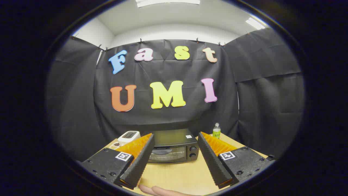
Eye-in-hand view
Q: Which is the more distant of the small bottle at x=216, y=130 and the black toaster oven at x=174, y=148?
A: It would be the small bottle.
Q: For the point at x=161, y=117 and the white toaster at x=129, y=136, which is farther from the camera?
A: It's the point at x=161, y=117.
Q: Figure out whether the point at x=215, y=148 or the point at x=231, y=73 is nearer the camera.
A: the point at x=215, y=148
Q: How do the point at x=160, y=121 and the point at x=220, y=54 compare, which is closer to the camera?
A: The point at x=160, y=121 sits closer.
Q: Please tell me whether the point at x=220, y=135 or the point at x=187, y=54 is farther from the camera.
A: The point at x=187, y=54 lies farther out.
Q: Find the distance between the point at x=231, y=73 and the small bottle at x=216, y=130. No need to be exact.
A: Roughly 98 cm in a straight line.
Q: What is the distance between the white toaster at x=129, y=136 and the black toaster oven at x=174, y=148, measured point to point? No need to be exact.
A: Close to 37 cm.
